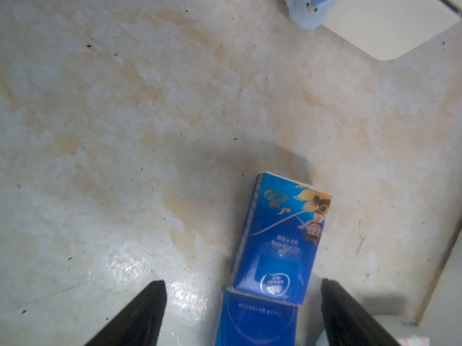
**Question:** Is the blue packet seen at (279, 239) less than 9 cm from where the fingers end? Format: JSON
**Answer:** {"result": true}

